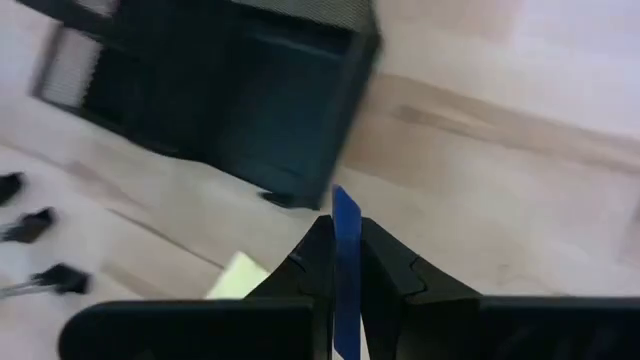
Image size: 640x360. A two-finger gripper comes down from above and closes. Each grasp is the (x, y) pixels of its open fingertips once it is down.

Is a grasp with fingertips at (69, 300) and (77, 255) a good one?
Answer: Yes

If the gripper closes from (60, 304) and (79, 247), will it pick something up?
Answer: Yes

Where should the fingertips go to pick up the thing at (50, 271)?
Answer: [[64, 300], [76, 252]]

